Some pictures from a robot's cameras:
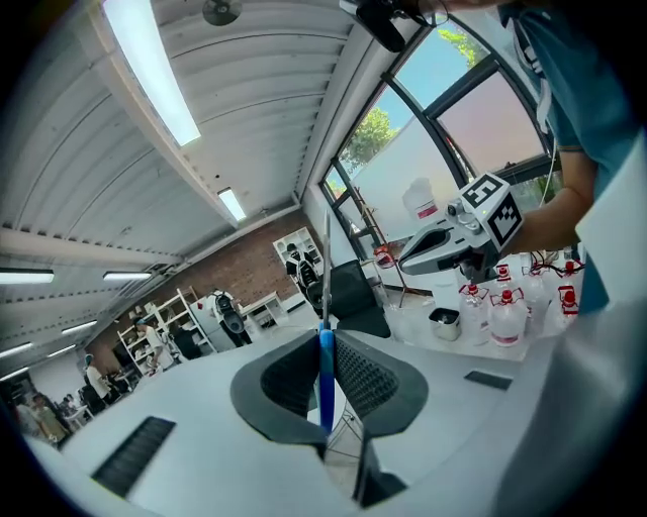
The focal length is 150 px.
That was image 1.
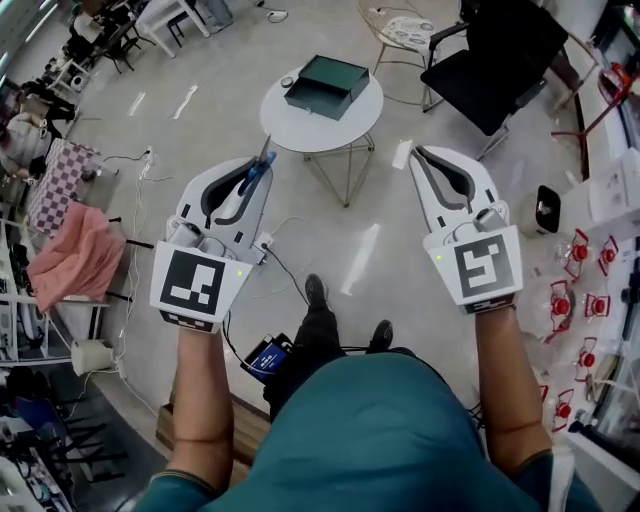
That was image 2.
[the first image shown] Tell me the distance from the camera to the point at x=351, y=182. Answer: ~2.78m
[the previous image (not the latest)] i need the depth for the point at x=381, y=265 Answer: ~2.74m
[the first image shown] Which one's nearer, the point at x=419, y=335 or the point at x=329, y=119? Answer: the point at x=419, y=335
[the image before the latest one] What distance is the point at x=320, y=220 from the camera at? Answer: ~4.13m
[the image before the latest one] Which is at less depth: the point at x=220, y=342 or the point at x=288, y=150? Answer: the point at x=288, y=150
